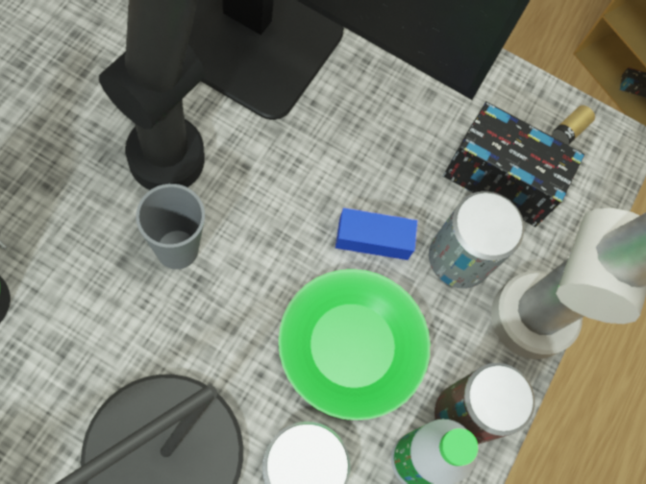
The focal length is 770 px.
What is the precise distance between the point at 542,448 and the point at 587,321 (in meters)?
0.326

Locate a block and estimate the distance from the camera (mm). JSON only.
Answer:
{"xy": [376, 234], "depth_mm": 843}

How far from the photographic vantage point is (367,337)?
83.4 centimetres

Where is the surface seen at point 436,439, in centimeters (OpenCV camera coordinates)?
(9.9, 17.2, 67.6)

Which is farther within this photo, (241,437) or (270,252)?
(270,252)

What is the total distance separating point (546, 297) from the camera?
0.758 meters

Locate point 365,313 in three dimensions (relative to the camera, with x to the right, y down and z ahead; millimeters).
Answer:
(46, 78, 843)

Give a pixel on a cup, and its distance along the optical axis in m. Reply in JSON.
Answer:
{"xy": [172, 224], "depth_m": 0.834}

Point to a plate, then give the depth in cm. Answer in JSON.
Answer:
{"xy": [354, 344], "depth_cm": 83.0}

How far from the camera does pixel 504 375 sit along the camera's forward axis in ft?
2.346

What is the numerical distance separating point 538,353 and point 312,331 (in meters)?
0.240

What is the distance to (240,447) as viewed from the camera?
770 mm

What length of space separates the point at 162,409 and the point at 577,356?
127.9 cm

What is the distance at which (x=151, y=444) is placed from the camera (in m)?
0.759

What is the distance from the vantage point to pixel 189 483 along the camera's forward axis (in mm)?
751

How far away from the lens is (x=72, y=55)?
0.913 meters

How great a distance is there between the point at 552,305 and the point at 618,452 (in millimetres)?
1153

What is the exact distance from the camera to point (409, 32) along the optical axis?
30.25 inches
